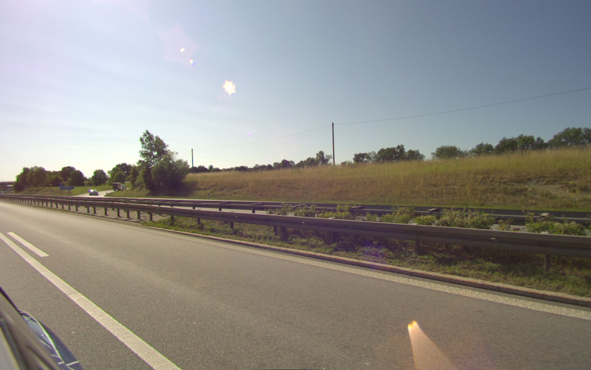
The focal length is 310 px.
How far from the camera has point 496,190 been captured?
21321 millimetres

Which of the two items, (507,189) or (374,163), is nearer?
(507,189)

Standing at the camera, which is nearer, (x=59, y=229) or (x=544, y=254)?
(x=544, y=254)

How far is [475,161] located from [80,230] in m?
27.8

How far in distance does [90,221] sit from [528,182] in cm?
2696

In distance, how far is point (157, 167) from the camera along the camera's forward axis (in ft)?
194

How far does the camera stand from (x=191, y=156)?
218ft

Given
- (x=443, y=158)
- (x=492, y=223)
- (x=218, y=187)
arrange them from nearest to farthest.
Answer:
(x=492, y=223) < (x=443, y=158) < (x=218, y=187)

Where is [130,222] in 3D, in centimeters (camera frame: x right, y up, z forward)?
(-773, -178, 1476)

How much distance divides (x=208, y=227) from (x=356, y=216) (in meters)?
5.67

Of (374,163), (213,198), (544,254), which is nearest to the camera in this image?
(544,254)

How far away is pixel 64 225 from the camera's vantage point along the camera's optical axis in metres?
14.1

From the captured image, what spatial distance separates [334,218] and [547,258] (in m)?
3.99

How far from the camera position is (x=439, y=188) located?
23.8m

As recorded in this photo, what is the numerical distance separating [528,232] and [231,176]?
51417 mm

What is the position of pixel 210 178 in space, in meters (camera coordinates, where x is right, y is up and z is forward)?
(-13.96, 0.97, 53.01)

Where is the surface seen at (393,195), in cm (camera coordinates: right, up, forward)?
(848, -93, 2539)

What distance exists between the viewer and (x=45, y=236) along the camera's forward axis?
10.3 m

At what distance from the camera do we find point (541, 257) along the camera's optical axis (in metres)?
5.10

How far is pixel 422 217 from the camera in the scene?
6256mm

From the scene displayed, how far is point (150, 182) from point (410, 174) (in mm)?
47336

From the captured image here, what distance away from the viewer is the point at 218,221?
977cm

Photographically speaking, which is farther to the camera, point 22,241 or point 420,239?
point 22,241
